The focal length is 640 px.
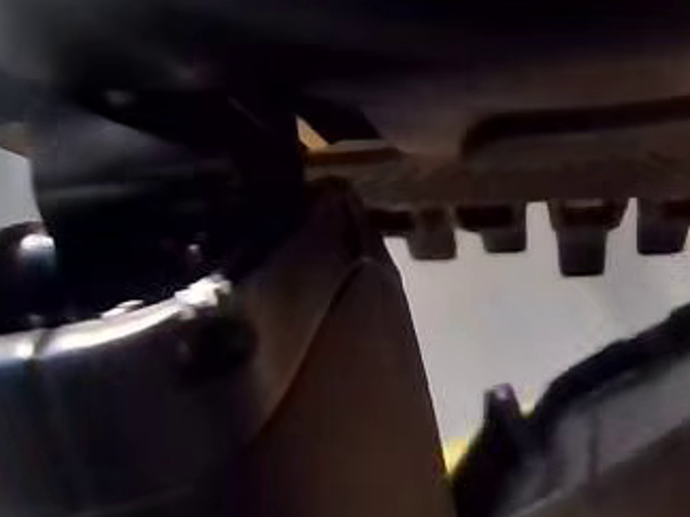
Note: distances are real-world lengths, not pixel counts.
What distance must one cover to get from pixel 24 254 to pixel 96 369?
2.1 centimetres

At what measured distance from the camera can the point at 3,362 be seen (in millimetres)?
52

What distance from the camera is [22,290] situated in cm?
6.5

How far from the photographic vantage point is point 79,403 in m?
0.051

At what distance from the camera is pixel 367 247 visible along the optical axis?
0.071 meters

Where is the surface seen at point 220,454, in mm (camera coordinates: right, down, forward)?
(-9, 15, 52)

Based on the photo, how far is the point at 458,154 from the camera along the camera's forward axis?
0.227 feet

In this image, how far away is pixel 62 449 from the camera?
5.1 cm

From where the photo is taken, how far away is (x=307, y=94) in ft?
0.199

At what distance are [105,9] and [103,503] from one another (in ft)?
0.126

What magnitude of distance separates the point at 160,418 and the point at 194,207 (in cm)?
2.1

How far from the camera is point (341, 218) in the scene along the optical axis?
0.067 metres

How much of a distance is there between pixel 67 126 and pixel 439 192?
0.130 ft

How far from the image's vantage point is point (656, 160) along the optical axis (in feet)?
0.220

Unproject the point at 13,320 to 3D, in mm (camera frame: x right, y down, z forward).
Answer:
(-28, 6, 64)

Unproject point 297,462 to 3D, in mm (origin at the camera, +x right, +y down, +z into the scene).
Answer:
(-4, 17, 56)
